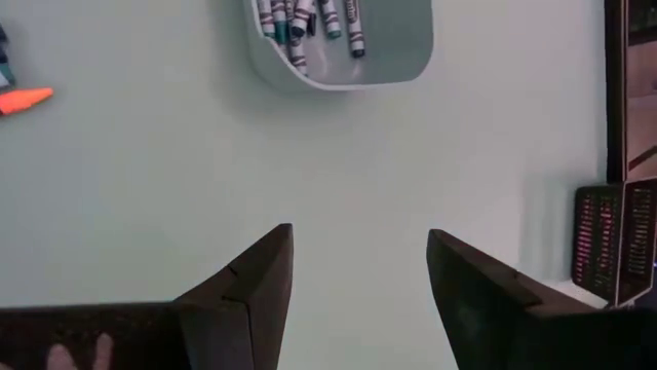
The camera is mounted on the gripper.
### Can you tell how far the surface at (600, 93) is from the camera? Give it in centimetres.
44.0 cm

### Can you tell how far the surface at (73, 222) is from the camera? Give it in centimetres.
16.1 cm

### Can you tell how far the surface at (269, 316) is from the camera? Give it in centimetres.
7.6 cm

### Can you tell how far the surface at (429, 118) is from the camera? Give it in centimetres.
28.3 cm

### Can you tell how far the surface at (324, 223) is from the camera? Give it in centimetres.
23.7 cm

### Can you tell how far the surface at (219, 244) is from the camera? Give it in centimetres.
19.9 cm

